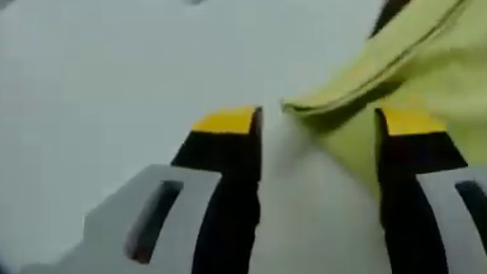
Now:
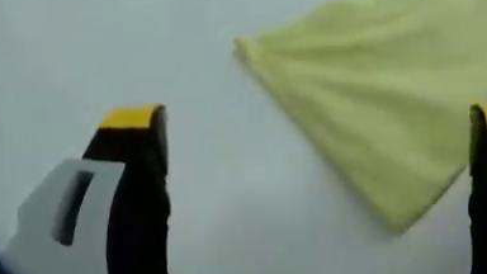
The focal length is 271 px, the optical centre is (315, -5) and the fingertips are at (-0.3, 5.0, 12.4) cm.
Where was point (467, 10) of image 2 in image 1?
out of view
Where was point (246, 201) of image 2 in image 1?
out of view
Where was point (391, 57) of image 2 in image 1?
[482, 60]
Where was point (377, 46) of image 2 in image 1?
[462, 49]
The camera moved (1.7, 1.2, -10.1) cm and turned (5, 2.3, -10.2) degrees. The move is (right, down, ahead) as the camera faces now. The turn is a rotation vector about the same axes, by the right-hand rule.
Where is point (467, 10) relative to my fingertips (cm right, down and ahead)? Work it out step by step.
Same point in image 1: out of view, so can't triangulate
Depth: about 30.7 cm
Right of the camera: about 19.4 cm
Down from the camera: about 2.0 cm
Offset = (right, down, depth) - fingertips = (19.4, 2.0, 30.7) - (-0.3, 5.0, 12.4) = (19.7, -3.0, 18.3) cm
Is that point where the fingertips would close? no
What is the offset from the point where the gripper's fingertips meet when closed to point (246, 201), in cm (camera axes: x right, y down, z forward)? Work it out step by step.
Same point in image 1: out of view, so can't triangulate
Depth: about 13.5 cm
Right of the camera: about -4.5 cm
Down from the camera: about 13.5 cm
Offset = (right, down, depth) - fingertips = (-4.5, 13.5, 13.5) - (-0.3, 5.0, 12.4) = (-4.2, 8.5, 1.1) cm
Is that point where the fingertips would close? no
